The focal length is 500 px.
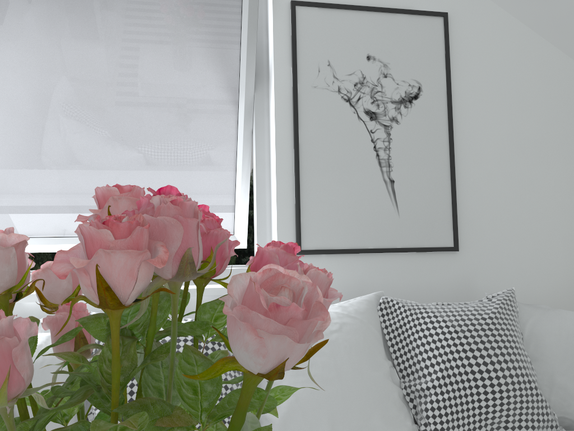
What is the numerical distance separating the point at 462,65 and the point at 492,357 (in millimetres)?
1329

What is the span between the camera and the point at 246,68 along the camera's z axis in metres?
2.14

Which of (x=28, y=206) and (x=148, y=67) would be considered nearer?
(x=148, y=67)

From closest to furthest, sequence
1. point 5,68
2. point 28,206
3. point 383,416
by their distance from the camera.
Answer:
point 383,416 < point 5,68 < point 28,206

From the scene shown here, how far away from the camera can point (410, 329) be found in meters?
1.65

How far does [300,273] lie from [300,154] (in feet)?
5.53

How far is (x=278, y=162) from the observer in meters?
2.05

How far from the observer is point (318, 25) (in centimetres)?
212

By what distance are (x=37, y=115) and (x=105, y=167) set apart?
1.13ft

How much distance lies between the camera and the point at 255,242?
218cm

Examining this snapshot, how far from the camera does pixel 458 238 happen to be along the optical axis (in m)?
2.16

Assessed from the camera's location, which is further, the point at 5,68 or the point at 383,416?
the point at 5,68

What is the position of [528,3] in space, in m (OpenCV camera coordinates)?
(1.07, -0.94, 2.20)

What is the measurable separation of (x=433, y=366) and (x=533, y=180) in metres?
1.17

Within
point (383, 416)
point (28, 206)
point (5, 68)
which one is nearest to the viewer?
point (383, 416)

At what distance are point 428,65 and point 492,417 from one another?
1.46 m

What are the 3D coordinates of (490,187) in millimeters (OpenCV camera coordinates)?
(914, -127, 2229)

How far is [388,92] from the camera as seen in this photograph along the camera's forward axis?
7.08ft

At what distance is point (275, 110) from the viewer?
2.07 m

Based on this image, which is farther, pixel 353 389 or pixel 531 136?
pixel 531 136

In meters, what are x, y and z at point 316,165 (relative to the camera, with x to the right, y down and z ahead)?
(0.12, -0.21, 2.07)

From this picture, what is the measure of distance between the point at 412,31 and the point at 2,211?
6.60ft

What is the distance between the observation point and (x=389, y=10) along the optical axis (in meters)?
2.18
